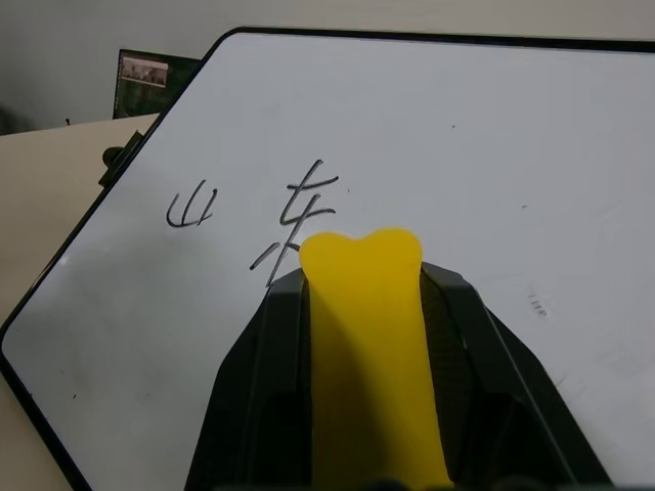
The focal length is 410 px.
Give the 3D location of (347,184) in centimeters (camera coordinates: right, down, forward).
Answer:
(0.8, -2.0, 13.1)

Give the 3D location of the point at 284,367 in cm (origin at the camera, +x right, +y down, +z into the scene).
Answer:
(-0.6, 2.0, 6.5)

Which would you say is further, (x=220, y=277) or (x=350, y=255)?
(x=220, y=277)

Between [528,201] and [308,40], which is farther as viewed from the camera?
[308,40]

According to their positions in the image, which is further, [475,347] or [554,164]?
[554,164]

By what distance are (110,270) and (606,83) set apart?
0.592 ft

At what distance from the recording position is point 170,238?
15.5 cm

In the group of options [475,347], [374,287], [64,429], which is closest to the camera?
[475,347]

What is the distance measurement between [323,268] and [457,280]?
0.031m

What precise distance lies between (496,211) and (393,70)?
0.228 ft

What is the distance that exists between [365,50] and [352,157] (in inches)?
2.00

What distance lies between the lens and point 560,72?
11.6cm

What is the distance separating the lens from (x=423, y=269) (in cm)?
9.5

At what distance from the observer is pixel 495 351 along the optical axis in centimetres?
6.6

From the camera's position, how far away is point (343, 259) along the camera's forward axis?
0.316 feet

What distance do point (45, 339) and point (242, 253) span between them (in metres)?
0.094

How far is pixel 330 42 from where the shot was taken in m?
0.167

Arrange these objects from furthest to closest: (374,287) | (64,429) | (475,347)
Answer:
(64,429), (374,287), (475,347)

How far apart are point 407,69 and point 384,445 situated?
12.1cm

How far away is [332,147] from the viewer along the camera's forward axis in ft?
0.463

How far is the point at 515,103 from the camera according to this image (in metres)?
0.118

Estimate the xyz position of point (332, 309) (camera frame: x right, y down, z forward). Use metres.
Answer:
(0.002, 0.014, 0.091)

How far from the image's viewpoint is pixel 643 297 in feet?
0.281
